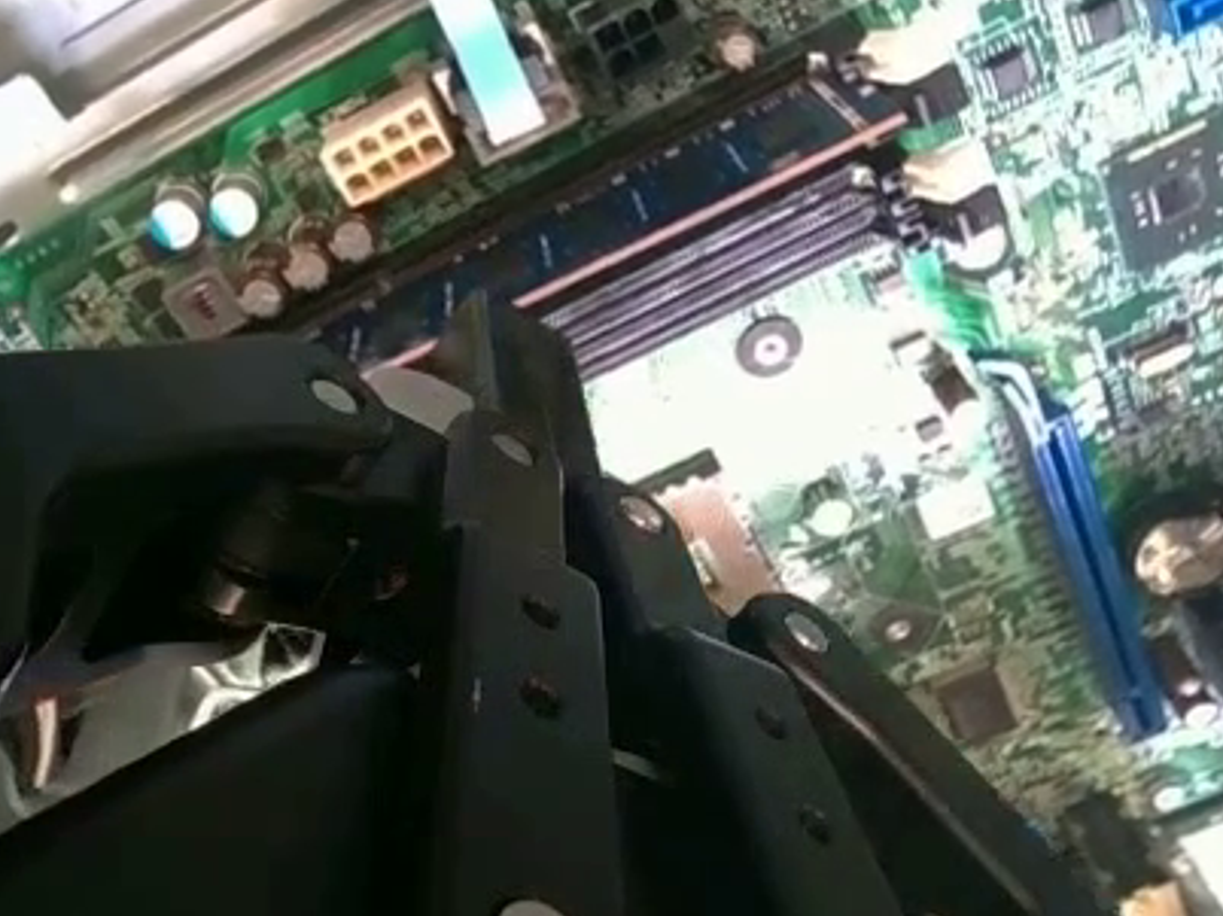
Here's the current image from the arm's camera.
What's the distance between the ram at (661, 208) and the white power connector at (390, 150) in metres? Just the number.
0.042
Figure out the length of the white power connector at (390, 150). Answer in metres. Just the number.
0.020
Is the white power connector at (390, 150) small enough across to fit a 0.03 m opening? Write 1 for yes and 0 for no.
1
